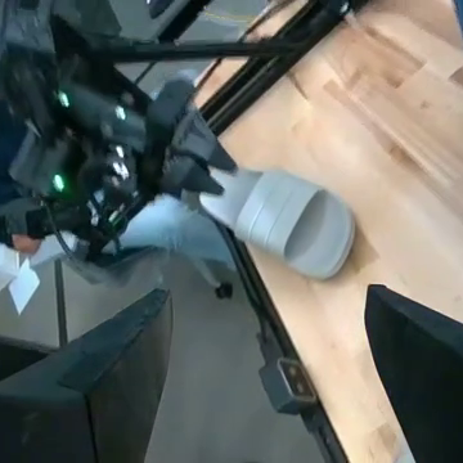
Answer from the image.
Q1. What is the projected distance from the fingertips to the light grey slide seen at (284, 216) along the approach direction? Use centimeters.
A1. 35.3 centimeters

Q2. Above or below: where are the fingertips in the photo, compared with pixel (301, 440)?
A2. above

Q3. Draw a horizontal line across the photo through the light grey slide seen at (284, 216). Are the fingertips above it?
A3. no

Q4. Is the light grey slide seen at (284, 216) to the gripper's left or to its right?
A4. right

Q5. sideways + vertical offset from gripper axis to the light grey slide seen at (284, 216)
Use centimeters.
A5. 4.5 centimeters right, then 9.4 centimeters down

